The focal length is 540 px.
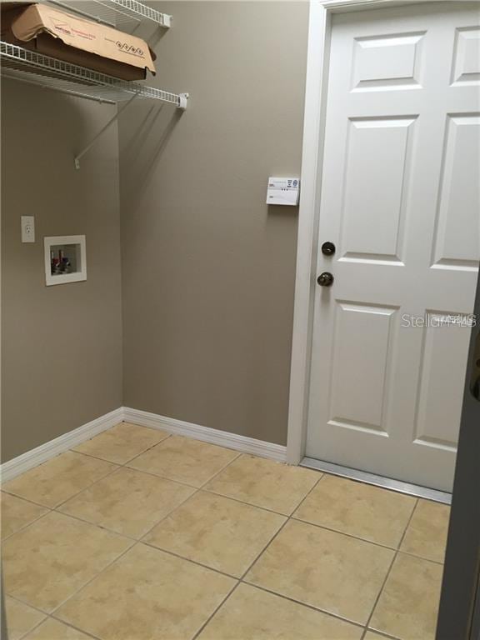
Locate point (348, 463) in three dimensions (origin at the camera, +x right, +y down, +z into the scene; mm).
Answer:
(540, 714, 2674)

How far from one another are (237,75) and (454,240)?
4.10 ft

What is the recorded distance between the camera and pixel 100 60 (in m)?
2.10

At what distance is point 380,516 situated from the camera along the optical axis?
230 cm

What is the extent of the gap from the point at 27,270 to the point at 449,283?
188cm

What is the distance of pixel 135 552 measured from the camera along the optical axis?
2.03m

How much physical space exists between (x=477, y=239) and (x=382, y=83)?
78 cm

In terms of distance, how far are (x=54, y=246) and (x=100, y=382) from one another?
81cm

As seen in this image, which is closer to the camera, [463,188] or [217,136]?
[463,188]

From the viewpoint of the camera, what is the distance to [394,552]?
6.79ft

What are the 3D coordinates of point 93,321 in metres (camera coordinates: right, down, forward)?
(-0.79, 0.01, 2.90)

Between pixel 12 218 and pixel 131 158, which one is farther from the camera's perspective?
pixel 131 158

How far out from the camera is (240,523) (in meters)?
2.22

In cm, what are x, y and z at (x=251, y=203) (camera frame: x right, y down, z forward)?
(5, -56, 261)

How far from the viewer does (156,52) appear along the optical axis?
2703 mm

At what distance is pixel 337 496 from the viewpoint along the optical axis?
244cm

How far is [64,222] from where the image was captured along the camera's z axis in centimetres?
264

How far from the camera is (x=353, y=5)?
7.33ft

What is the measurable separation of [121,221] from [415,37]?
5.56 ft

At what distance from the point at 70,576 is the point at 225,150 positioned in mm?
1949
